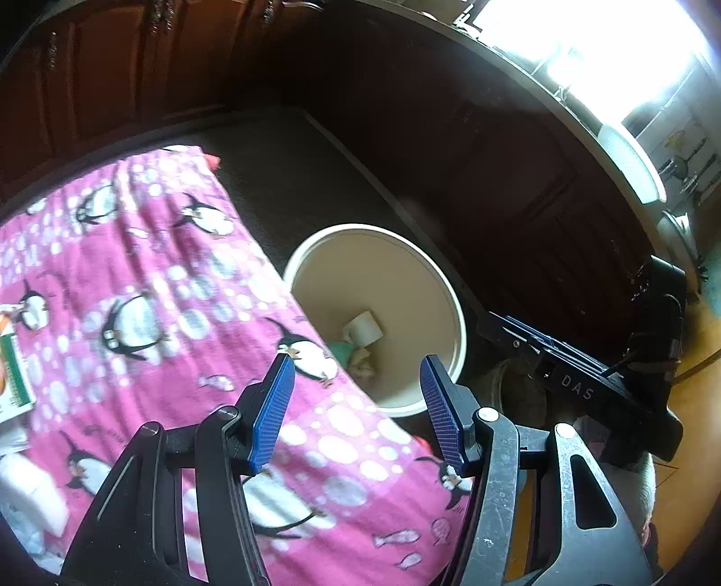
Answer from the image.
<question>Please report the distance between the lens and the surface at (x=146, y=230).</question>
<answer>17.8 cm.</answer>
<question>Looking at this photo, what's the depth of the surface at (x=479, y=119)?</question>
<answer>72.6 cm.</answer>
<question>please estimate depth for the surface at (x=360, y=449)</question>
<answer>15.8 cm.</answer>
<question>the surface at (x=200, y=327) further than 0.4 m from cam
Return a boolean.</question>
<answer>False</answer>
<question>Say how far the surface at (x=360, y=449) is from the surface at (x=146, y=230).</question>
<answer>23.4 cm.</answer>
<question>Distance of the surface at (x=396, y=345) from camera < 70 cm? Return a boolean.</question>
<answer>True</answer>
